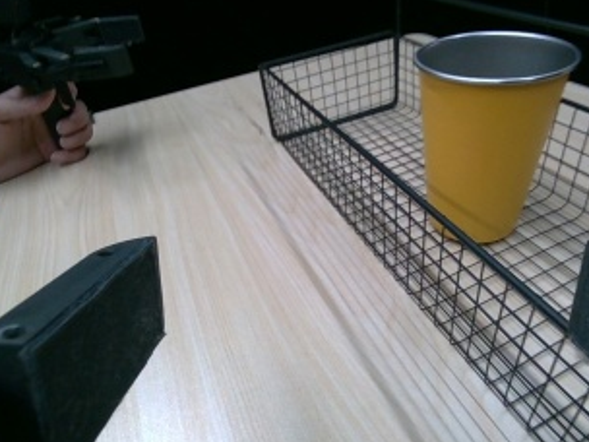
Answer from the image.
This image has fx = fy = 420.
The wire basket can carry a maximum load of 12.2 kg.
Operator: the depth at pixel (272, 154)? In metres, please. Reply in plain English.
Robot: 0.410 metres, roughly.
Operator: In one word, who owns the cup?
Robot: Unknown
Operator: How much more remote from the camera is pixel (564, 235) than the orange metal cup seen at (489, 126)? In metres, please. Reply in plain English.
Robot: Roughly 0.056 metres farther from the camera.
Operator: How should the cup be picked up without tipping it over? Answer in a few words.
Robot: Grip its sides gently, keeping it upright.
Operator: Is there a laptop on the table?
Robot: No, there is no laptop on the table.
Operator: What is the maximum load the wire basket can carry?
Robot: The wire basket can carry up to 12.2 kg.
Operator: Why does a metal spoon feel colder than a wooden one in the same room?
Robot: Metal conducts heat away from your hand faster than wood does.
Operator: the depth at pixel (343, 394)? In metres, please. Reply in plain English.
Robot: Looks like 0.205 metres.
